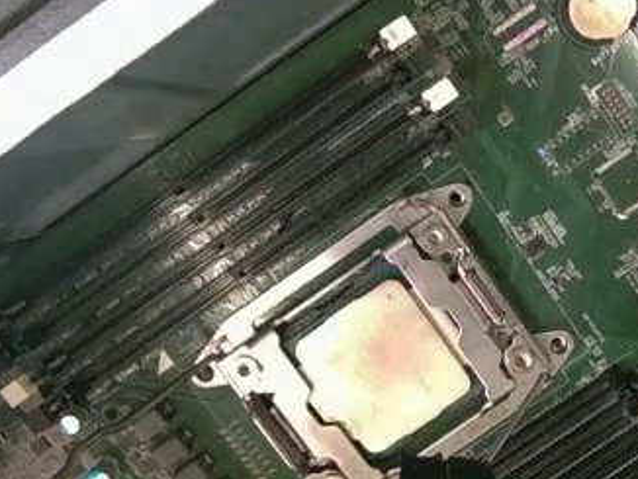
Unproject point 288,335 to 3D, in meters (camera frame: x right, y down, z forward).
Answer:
(-0.009, 0.029, 0.244)

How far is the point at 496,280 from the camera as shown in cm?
23.8

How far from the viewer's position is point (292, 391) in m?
0.24

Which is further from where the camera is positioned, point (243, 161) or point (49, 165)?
point (243, 161)

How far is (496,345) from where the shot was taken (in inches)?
9.29

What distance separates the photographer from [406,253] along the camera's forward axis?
0.23 metres

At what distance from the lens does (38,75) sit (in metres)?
0.09

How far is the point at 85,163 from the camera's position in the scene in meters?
0.21

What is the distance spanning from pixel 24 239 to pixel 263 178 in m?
0.07

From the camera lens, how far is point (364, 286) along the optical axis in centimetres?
23.7

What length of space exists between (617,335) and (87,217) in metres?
0.17

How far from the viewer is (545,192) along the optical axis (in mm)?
233

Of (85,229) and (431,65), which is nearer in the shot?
(431,65)

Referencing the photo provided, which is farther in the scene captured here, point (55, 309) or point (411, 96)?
point (55, 309)

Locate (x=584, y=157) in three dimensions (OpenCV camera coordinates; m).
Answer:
(0.081, -0.025, 0.230)

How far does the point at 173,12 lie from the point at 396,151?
0.501 ft

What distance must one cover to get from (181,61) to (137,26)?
7.5 cm

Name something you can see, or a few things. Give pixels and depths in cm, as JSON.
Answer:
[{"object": "coin battery", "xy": [599, 6], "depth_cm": 21.7}, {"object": "metal bracket", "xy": [466, 266], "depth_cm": 23.2}]
